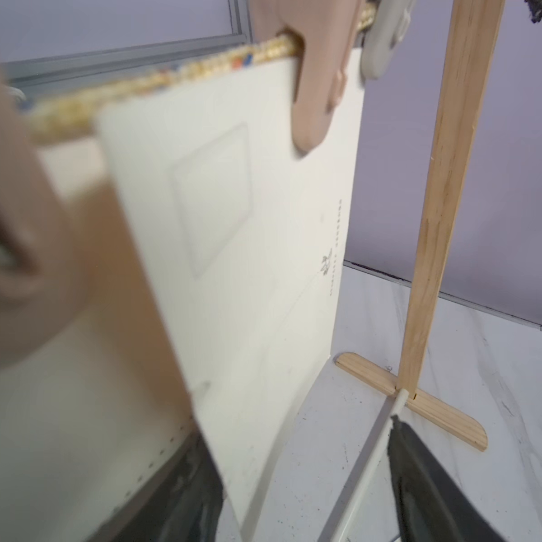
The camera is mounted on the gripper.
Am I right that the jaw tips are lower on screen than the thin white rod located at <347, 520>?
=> No.
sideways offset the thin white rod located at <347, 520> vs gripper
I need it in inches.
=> Right by 1.6 in.
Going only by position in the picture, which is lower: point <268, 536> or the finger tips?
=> Point <268, 536>.
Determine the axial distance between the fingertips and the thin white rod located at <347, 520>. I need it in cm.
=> 12.3 cm.
